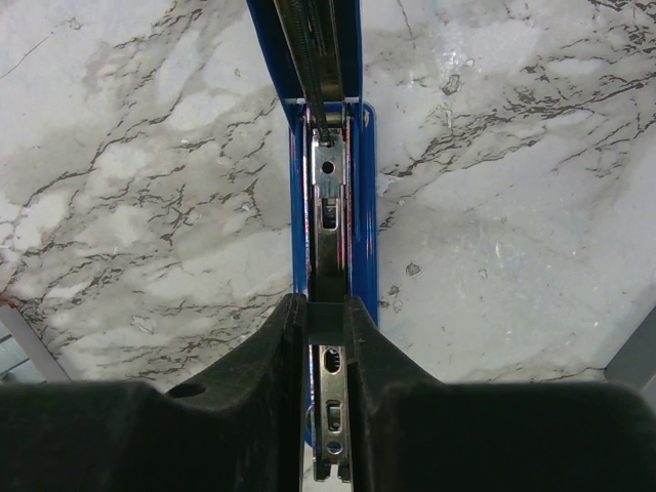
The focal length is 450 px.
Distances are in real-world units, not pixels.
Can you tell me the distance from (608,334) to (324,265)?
0.413 feet

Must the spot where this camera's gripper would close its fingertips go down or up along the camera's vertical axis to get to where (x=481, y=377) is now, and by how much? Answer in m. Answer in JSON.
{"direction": "down", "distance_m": 0.038}

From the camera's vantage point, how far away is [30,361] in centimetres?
19.9

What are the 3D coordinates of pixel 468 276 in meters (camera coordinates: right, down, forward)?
(0.058, 0.012, 0.180)

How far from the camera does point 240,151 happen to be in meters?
0.18

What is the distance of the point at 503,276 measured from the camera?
0.18m

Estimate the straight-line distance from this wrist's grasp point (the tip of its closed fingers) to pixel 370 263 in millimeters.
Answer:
36

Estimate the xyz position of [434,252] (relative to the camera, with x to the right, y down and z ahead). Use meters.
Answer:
(0.043, 0.003, 0.179)

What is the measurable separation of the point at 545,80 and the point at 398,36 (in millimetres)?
56

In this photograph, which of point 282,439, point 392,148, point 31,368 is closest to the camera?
point 282,439

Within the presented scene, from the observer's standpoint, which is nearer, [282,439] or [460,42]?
[282,439]

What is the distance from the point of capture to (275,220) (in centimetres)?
18.2

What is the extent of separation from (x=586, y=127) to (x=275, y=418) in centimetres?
15.5

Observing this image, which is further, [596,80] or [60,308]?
[60,308]

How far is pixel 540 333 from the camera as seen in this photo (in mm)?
184

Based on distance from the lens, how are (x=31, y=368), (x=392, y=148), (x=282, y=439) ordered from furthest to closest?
(x=31, y=368), (x=392, y=148), (x=282, y=439)

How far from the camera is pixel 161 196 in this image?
184 mm

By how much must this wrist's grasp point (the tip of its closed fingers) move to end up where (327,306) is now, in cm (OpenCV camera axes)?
(0.0, 0.1, 0.0)

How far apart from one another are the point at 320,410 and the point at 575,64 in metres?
0.15

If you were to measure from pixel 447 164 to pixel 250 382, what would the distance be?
0.12m

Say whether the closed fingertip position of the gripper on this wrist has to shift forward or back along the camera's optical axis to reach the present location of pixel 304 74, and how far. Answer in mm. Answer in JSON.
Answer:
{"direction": "back", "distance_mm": 32}

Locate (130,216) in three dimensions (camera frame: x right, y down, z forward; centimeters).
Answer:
(-8.2, -1.2, 18.8)

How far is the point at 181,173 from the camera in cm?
18.1

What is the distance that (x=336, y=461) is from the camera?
16.1cm

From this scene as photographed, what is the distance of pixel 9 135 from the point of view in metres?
0.18

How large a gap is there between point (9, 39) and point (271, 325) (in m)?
0.16

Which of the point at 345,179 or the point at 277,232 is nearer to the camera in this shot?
the point at 345,179
